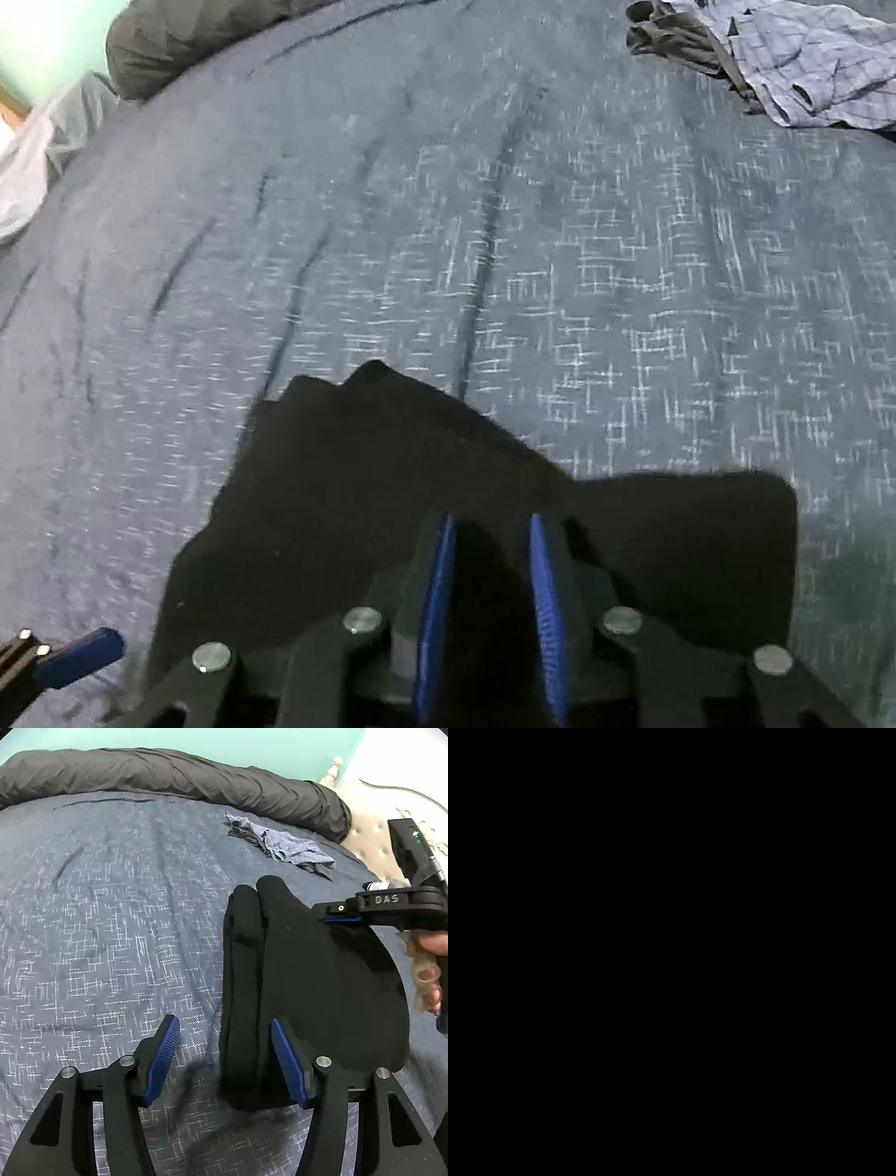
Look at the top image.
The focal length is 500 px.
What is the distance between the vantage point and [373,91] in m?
0.39

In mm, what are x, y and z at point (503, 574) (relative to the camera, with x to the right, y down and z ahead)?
(13, 53, 117)

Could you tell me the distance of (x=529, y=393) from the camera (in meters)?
0.20

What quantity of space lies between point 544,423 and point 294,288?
17.2 cm

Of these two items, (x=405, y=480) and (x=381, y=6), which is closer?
(x=405, y=480)

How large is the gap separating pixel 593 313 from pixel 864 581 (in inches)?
6.20

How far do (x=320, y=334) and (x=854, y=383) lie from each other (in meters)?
0.25

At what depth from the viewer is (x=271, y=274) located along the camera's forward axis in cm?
29.7

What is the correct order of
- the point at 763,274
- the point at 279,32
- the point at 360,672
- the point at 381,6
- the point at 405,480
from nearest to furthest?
the point at 360,672 < the point at 405,480 < the point at 763,274 < the point at 381,6 < the point at 279,32

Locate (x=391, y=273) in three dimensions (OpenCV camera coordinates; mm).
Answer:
(-31, -48, 258)

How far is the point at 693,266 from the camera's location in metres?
0.20

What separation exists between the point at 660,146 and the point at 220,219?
326 mm

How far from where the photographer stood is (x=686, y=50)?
0.27 m

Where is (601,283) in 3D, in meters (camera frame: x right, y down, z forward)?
(0.068, -0.037, 0.212)

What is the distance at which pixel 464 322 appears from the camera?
0.23 metres

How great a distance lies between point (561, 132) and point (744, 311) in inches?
6.38

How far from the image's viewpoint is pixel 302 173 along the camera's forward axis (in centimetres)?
35.0

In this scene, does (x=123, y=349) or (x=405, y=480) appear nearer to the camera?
(x=405, y=480)

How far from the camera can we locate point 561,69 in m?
0.32

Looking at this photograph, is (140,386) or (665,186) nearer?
(665,186)

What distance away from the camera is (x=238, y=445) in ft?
0.78

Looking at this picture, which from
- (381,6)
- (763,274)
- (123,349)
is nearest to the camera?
(763,274)

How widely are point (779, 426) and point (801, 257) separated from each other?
87 millimetres
